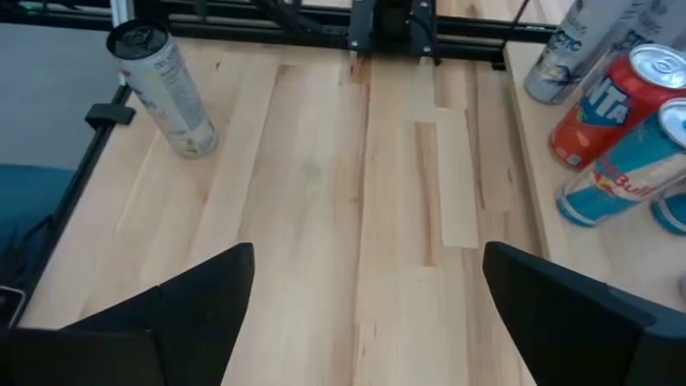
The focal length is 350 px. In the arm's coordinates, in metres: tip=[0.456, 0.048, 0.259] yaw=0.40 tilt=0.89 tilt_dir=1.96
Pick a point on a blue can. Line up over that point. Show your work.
Blue can: at (641, 165)
Spot straight below the gripper: (345, 351)
Offset right in the picture ≈ 0.228 m
Offset up in the picture ≈ 0.119 m
Picture right, in the arm's axes = (cos(yaw), sin(yaw)) = (cos(0.40), sin(0.40)) = (0.921, 0.389)
Picture up, in the arm's axes = (-sin(yaw), cos(yaw)) = (-0.389, 0.921)
Move = offset right * picture right + offset up * picture up = 0.228 * (0.921, 0.389) + 0.119 * (-0.389, 0.921) = (0.164, 0.198) m
Target = tip + move = (0.456, 0.048) + (0.164, 0.198) = (0.620, 0.246) m
Length of the move = sqrt(0.164^2 + 0.198^2) = 0.257 m
Lined up before moving (within 0.02 m)? 0.257 >= 0.02, so no
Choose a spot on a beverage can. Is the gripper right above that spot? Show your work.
Beverage can: at (644, 80)
Spot straight below the gripper: (345, 351)
Offset right in the picture ≈ 0.248 m
Offset up in the picture ≈ 0.191 m
Picture right, in the arm's axes = (cos(yaw), sin(yaw)) = (cos(0.40), sin(0.40)) = (0.921, 0.389)
Picture up, in the arm's axes = (-sin(yaw), cos(yaw)) = (-0.389, 0.921)
Move = offset right * picture right + offset up * picture up = 0.248 * (0.921, 0.389) + 0.191 * (-0.389, 0.921) = (0.154, 0.272) m
Target = tip + move = (0.456, 0.048) + (0.154, 0.272) = (0.610, 0.320) m
Length of the move = sqrt(0.154^2 + 0.272^2) = 0.313 m
Lined up (within 0.02 m)? 0.313 >= 0.02, so no
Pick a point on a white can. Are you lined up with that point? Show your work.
White can: at (144, 48)
Spot straight below the gripper: (345, 351)
Offset right in the picture ≈ -0.185 m
Offset up in the picture ≈ 0.228 m
Picture right, in the arm's axes = (cos(yaw), sin(yaw)) = (cos(0.40), sin(0.40)) = (0.921, 0.389)
Picture up, in the arm's axes = (-sin(yaw), cos(yaw)) = (-0.389, 0.921)
Move = offset right * picture right + offset up * picture up = -0.185 * (0.921, 0.389) + 0.228 * (-0.389, 0.921) = (-0.259, 0.138) m
Target = tip + move = (0.456, 0.048) + (-0.259, 0.138) = (0.197, 0.186) m
Length of the move = sqrt((-0.259)^2 + 0.138^2) = 0.293 m
Lined up (within 0.02 m)? 0.293 >= 0.02, so no
